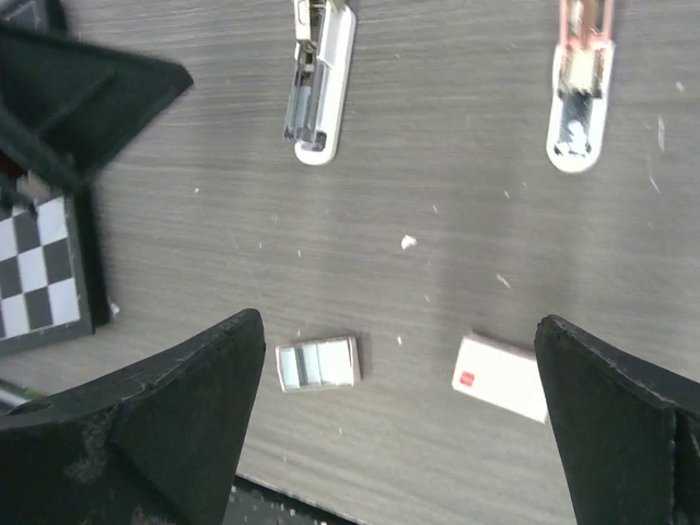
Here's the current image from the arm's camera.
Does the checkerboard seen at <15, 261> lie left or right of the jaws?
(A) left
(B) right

(A)

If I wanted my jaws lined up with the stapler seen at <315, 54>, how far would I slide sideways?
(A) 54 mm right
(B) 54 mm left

(B)

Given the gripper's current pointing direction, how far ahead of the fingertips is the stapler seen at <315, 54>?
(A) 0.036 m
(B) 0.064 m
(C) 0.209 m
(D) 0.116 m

(C)

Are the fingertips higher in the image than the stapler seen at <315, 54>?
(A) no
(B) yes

(A)

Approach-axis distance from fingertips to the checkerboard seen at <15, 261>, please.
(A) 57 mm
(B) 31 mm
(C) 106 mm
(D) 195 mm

(D)

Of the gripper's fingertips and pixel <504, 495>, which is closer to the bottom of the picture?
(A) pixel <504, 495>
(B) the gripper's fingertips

(A)

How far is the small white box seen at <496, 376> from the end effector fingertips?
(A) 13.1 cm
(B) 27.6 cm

(A)

